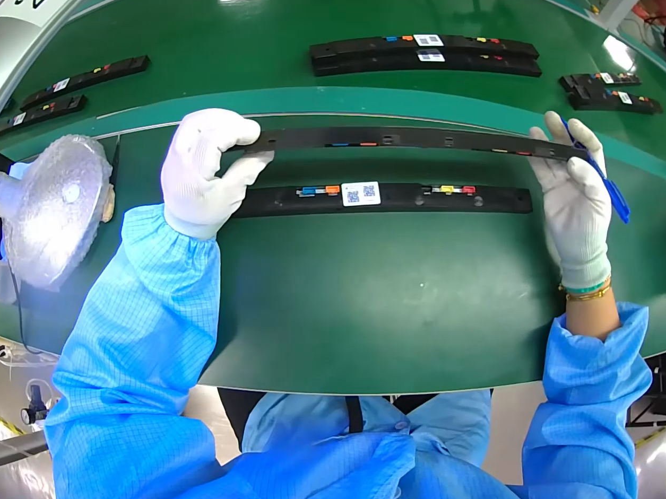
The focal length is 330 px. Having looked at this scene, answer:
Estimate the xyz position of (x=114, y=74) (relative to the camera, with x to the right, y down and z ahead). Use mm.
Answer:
(-337, -282, 370)

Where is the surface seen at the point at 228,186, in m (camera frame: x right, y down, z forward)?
(-0.085, -0.052, 0.254)

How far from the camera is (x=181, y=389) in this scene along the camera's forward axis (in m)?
0.29

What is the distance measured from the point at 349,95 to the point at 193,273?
25.0 centimetres

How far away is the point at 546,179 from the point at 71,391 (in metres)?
0.50

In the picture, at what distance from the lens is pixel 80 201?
0.961 feet

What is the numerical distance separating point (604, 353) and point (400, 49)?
1.389 feet

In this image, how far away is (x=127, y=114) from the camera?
35.6 centimetres

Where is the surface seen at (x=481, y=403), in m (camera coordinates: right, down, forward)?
(0.276, 0.280, 0.506)

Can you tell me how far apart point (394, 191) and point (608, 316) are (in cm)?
26.5

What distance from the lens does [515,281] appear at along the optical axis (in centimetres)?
30.9

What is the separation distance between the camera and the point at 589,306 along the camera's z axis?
253 millimetres

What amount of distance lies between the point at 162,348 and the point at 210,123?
0.687 ft

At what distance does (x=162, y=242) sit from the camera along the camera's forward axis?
250mm

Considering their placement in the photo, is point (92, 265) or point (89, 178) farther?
point (92, 265)

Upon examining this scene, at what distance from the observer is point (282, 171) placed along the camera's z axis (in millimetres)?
313

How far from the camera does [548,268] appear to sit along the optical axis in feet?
1.03

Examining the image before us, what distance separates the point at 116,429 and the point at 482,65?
1.936 ft

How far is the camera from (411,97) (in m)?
0.33
